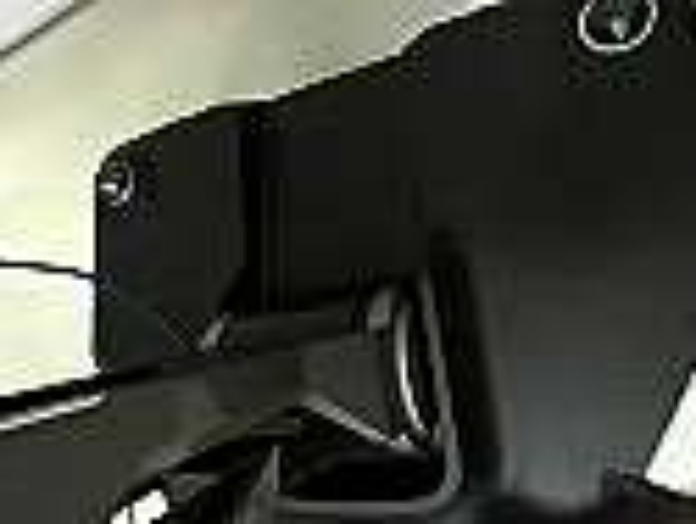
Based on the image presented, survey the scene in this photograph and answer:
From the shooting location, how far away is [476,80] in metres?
0.426

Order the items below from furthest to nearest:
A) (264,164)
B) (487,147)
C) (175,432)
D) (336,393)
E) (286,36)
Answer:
(286,36), (264,164), (487,147), (336,393), (175,432)

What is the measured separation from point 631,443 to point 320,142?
1.306ft

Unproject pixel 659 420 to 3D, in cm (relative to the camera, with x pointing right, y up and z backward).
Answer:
(22.0, -11.2, -34.8)

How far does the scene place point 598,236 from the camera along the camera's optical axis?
379 mm

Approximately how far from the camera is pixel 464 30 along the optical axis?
1.428ft

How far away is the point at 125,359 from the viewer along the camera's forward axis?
58.8 cm

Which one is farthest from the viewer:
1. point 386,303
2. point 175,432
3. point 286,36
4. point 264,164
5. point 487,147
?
point 286,36

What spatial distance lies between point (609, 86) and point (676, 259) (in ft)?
0.468

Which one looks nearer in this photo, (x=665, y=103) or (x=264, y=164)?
(x=665, y=103)

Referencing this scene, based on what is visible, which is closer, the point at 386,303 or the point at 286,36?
the point at 386,303

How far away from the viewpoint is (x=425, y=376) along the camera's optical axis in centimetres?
36.6

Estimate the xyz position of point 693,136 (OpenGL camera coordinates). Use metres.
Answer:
(0.253, 0.092, -0.361)

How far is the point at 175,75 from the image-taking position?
0.930 meters

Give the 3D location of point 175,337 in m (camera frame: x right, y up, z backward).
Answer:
(-0.186, -0.082, -0.549)

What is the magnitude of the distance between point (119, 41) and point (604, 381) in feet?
3.385

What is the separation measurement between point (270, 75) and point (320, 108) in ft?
1.112

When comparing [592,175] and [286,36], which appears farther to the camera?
[286,36]

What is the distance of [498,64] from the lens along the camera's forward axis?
1.382ft

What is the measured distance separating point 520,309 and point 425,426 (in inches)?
4.66

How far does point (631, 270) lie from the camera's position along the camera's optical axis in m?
0.368

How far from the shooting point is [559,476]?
0.367 m

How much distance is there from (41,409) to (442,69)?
389 mm
